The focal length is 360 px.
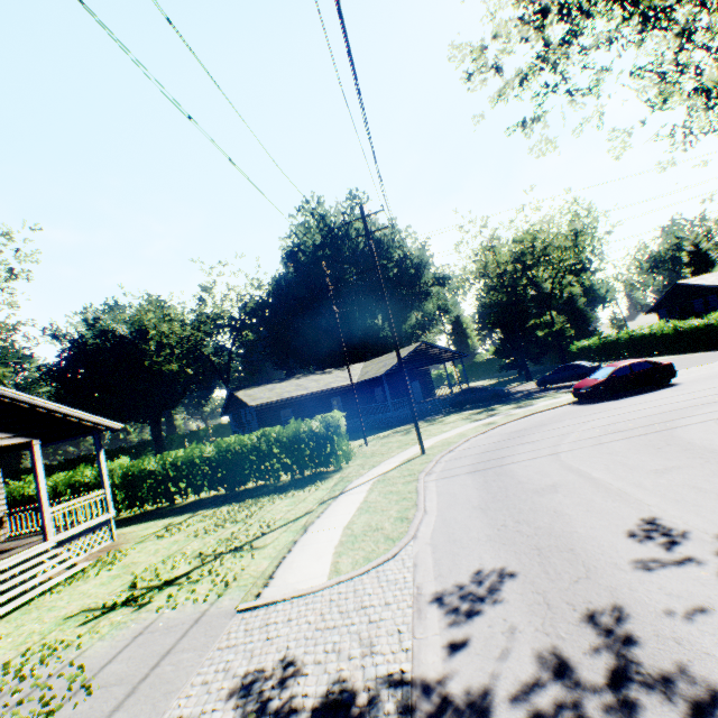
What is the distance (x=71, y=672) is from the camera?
5.93m

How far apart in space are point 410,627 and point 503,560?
7.07ft

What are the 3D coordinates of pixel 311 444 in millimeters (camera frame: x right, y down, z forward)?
(-2299, 4139, 17312)

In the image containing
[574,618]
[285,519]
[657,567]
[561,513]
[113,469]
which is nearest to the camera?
[574,618]

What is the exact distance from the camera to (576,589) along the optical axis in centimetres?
507

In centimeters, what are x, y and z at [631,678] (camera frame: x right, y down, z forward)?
(273, 320, 360)

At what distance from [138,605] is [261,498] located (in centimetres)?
709

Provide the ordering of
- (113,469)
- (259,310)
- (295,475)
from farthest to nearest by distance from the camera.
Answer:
(259,310), (113,469), (295,475)

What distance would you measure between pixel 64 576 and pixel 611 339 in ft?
176

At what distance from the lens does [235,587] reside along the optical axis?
7750mm

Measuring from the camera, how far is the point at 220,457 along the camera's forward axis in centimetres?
1798

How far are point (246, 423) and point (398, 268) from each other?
115 feet

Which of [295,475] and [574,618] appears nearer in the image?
[574,618]

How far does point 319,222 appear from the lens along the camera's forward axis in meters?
47.2

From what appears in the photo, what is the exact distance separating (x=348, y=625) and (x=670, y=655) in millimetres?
3932

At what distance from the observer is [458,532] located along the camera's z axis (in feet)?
25.4

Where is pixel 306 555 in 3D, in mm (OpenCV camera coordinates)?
(-1193, 4503, 8211)

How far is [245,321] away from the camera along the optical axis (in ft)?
167

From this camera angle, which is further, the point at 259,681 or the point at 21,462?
the point at 21,462

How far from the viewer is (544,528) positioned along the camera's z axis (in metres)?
6.99

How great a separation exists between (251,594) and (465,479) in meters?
6.95

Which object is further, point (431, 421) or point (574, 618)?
point (431, 421)

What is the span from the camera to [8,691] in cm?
590
